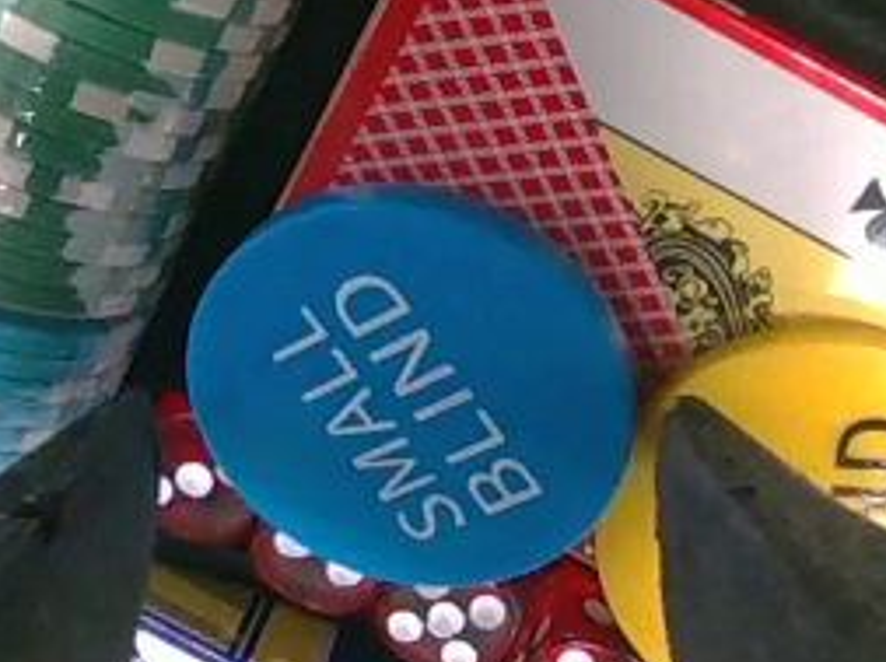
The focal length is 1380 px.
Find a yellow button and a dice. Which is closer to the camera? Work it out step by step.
Yellow button: pixel (870, 415), depth: about 14.8 cm
Dice: pixel (450, 632), depth: about 17.0 cm
Depths: 14.8 < 17.0
Closer: yellow button
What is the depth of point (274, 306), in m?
0.144
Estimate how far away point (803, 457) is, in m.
0.151
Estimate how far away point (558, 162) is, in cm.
14.8
